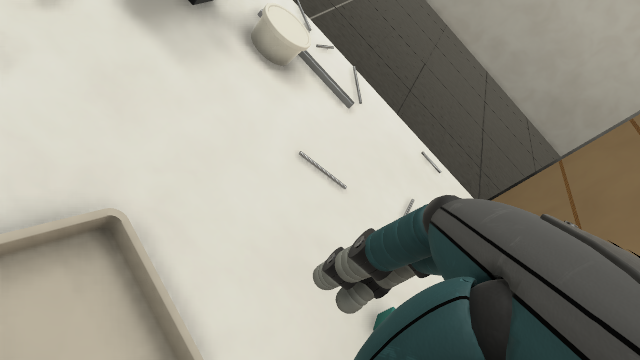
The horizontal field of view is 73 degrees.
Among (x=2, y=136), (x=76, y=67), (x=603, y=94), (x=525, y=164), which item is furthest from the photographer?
(x=603, y=94)

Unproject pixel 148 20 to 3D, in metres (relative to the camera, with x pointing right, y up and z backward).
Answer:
(-0.223, 0.207, -0.567)

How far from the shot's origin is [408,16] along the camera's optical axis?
4.958 meters

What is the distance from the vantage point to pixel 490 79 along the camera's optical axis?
6172 millimetres

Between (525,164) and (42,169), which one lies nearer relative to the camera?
(42,169)

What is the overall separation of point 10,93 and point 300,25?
0.470 metres

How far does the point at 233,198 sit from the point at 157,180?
8.8 centimetres

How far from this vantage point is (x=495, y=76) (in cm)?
632.0

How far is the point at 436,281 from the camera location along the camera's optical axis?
68.9 centimetres

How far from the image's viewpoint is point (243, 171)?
53.0 centimetres

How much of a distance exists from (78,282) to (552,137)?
7.141 m

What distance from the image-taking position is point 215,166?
1.651 feet

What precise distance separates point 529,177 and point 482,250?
3175 millimetres

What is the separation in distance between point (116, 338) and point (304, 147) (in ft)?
1.253

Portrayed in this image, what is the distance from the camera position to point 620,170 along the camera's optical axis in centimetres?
227.2

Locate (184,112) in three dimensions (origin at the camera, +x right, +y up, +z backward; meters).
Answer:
(-0.161, 0.080, -0.518)

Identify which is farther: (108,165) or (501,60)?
(501,60)

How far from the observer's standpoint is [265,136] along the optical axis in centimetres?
59.8

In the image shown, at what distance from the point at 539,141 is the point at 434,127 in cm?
336.8

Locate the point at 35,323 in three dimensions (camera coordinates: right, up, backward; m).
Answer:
(-0.196, -0.099, -0.301)

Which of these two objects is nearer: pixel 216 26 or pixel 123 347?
pixel 123 347

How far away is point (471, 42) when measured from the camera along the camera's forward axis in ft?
20.395

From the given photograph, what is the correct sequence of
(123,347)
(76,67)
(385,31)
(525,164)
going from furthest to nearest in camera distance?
(525,164) > (385,31) > (76,67) > (123,347)
